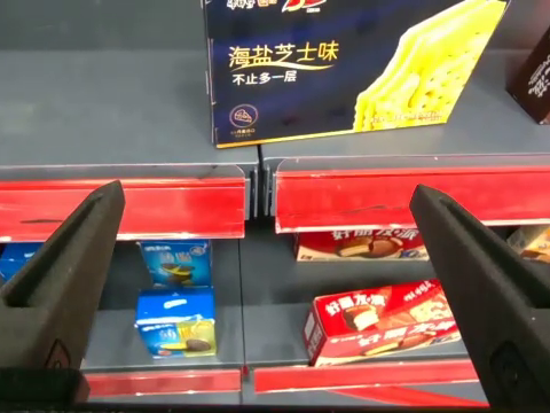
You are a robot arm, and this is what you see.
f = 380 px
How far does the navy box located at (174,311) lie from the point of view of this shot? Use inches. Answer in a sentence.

The navy box located at (174,311) lies at roughly 18.2in from the camera.

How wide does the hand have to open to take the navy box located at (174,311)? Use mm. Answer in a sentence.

The estimated width of the navy box located at (174,311) is 95mm.

